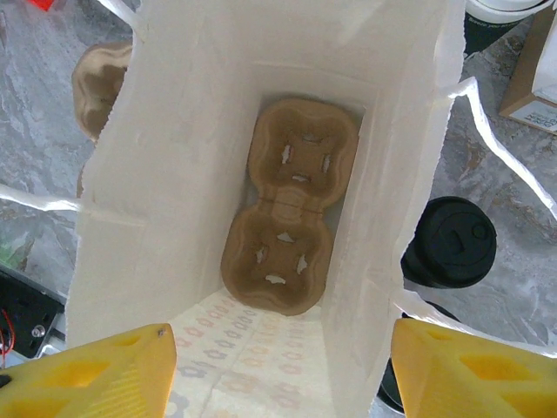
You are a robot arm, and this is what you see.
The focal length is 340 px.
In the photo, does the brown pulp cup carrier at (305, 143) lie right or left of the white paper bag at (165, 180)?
right
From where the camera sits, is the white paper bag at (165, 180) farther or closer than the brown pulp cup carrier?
closer
